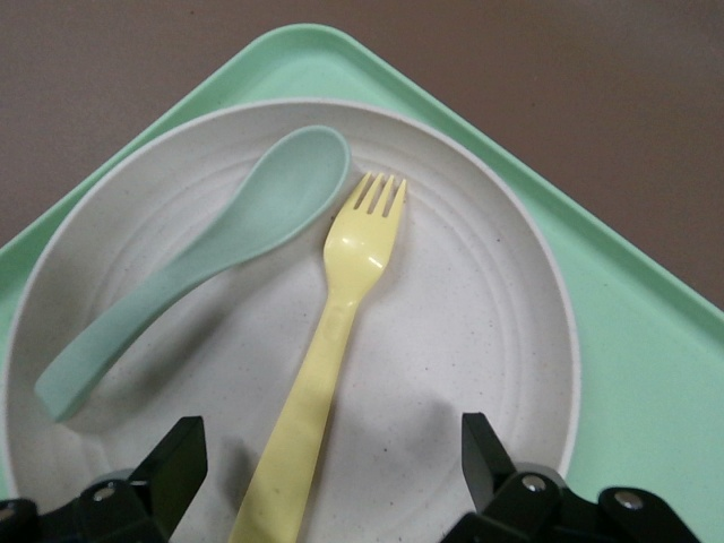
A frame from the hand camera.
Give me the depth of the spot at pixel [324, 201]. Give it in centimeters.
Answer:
17.3
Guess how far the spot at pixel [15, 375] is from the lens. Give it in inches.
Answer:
5.9
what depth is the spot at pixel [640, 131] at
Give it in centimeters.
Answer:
20.4
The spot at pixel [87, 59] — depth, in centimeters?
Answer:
22.3
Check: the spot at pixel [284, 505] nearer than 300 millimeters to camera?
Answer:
Yes.
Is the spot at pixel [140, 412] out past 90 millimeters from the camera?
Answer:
Yes.
